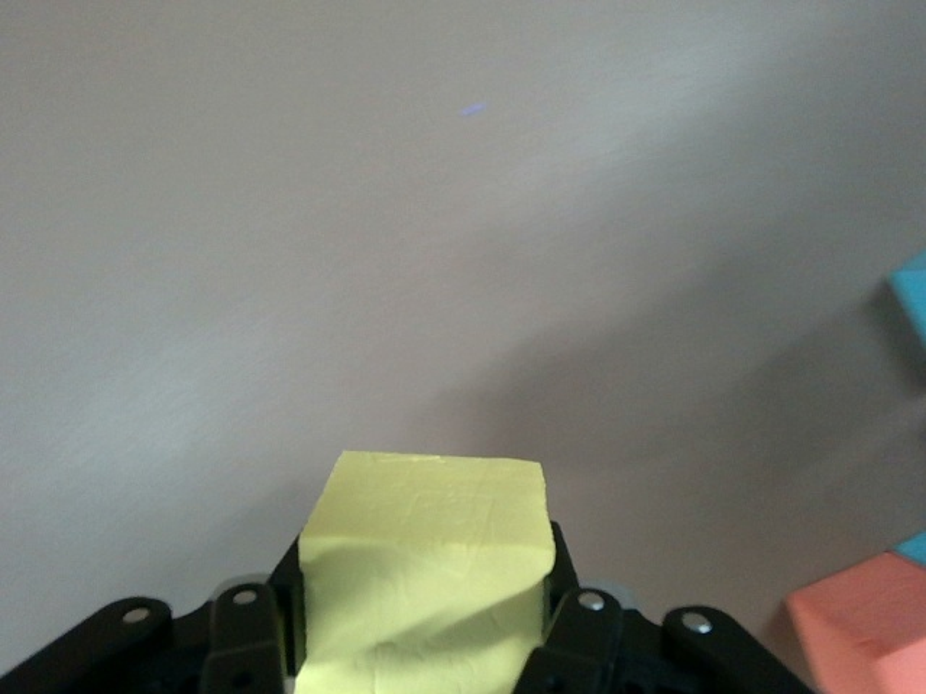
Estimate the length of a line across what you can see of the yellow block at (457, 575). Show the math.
Physical size: about 5.5 cm
Endpoints: (302, 572), (543, 577)
Size in pixels = sqrt((543 - 302)^2 + (577 - 572)^2) = 241 px
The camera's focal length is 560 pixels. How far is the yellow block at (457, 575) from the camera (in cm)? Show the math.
Depth = focal length * physical size / size in pixels = 560 * 5.5 / 241 = 12.8 cm
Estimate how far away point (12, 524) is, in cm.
26.9
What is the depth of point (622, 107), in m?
0.275
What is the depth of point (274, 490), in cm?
27.7
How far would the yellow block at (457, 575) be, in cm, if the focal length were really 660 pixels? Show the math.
Depth = focal length * physical size / size in pixels = 660 * 5.5 / 241 = 15.1 cm
